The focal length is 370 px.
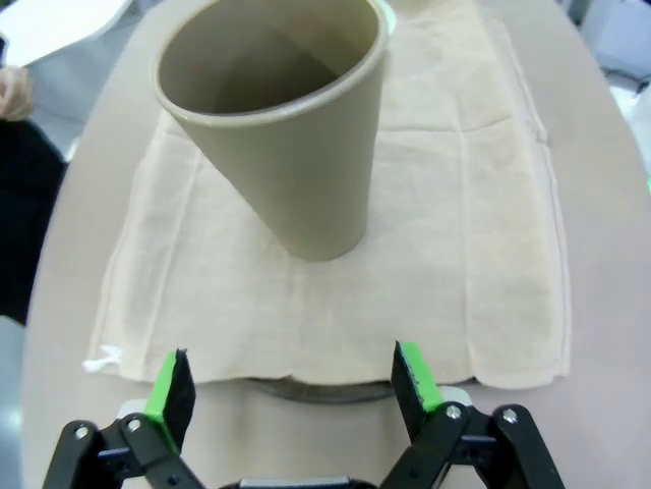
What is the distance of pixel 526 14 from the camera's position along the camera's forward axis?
1.146 ft

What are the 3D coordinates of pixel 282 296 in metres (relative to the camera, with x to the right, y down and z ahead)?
(-0.028, 0.032, 0.253)

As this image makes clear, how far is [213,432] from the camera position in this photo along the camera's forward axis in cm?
23.1

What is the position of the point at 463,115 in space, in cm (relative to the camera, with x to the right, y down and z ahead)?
(11.9, -11.4, 28.5)

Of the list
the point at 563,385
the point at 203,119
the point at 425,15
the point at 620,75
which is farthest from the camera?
the point at 620,75

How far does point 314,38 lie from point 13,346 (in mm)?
1784

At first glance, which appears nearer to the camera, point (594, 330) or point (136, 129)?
point (594, 330)

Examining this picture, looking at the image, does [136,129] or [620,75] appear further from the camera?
[620,75]

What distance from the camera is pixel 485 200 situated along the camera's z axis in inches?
10.25

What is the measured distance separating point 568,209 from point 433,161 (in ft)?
0.394

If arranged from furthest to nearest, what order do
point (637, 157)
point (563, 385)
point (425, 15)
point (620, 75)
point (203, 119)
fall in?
point (620, 75) → point (425, 15) → point (637, 157) → point (563, 385) → point (203, 119)

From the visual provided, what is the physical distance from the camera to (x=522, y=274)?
230 mm

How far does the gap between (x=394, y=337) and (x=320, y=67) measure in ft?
0.553

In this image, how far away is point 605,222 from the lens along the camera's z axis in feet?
0.805

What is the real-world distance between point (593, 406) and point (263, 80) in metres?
0.302

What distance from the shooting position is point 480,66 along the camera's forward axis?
0.289 meters

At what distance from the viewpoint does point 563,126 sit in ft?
0.926

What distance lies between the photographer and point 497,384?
197 millimetres

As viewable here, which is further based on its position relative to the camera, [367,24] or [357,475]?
[357,475]

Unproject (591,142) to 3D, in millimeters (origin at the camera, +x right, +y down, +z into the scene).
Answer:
(253, -102, 273)

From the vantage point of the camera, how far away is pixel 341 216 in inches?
7.56

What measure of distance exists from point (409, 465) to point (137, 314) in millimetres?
248

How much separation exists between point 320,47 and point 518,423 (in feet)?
0.537
